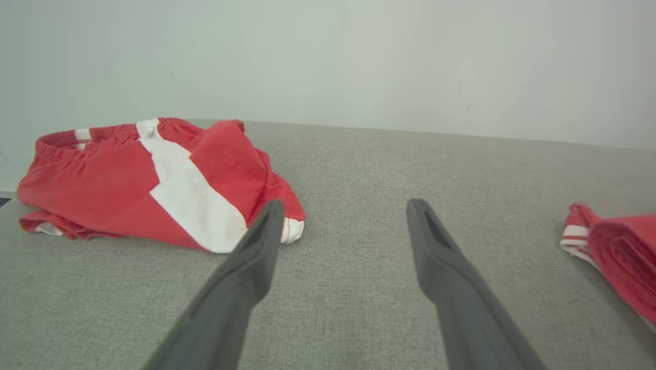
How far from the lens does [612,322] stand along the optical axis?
191 millimetres

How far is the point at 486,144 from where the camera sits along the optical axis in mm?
410

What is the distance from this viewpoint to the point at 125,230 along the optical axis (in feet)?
0.741

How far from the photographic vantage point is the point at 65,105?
24.90 inches

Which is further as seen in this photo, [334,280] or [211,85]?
[211,85]

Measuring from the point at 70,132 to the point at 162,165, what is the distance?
0.193m

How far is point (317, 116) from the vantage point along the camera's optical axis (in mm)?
622

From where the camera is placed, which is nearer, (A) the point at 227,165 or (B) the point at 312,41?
(A) the point at 227,165

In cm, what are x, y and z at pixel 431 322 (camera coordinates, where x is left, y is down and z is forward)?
(-6.5, 8.7, 19.0)

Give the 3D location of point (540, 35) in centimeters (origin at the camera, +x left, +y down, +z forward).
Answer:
(-38.8, -27.2, 52.6)

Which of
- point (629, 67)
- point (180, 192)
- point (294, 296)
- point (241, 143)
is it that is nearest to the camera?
point (294, 296)

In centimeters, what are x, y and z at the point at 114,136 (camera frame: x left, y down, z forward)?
(22.9, -5.2, 33.0)

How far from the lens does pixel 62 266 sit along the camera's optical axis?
0.732 feet

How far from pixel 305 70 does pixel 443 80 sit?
0.267 m

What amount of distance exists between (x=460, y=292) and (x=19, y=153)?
3.223 ft

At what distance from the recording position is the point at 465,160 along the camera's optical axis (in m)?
0.360

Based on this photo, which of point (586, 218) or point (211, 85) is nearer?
point (586, 218)

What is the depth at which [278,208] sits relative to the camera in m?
0.101

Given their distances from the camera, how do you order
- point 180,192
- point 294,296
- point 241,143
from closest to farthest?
point 294,296 → point 180,192 → point 241,143

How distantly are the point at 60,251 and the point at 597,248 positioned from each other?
41.0cm

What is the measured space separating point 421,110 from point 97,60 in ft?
2.101

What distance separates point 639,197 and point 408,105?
0.386 metres

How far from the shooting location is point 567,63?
0.548 meters
